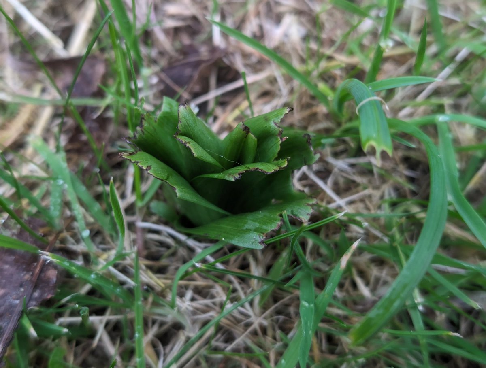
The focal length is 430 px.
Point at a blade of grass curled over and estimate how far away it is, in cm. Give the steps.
Pixel: (420, 245)
Edge pixels: (362, 342), (436, 148)
Apparent size = sqrt((436 - 362)^2 + (342 - 148)^2) = 208 px
Actual size: about 5.9 cm
Depth = focal length * actual size / apparent size = 430 * 5.9 / 208 = 12.2 cm
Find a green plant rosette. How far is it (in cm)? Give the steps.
Pixel: (225, 172)
Edge pixels: (128, 138), (313, 202)
Apparent size = sqrt((313 - 128)^2 + (202 - 138)^2) = 196 px
Actual size: about 6.4 cm
Depth = focal length * actual size / apparent size = 430 * 6.4 / 196 = 14.0 cm
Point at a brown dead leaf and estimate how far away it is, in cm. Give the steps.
Pixel: (192, 72)
Edge pixels: (162, 92), (223, 50)
Apparent size = sqrt((223 - 162)^2 + (92 - 50)^2) = 74 px
Actual size: about 3.6 cm
Depth = focal length * actual size / apparent size = 430 * 3.6 / 74 = 20.9 cm
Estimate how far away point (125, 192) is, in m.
0.18
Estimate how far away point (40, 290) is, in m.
0.15
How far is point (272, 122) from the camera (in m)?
0.13
